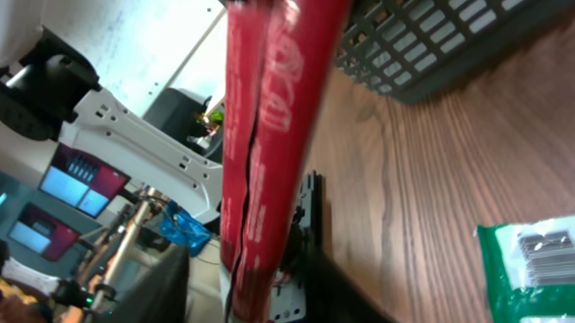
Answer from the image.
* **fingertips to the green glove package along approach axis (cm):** 12.0
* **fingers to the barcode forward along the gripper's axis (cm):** 11.2
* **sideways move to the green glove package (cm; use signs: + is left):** -21.3
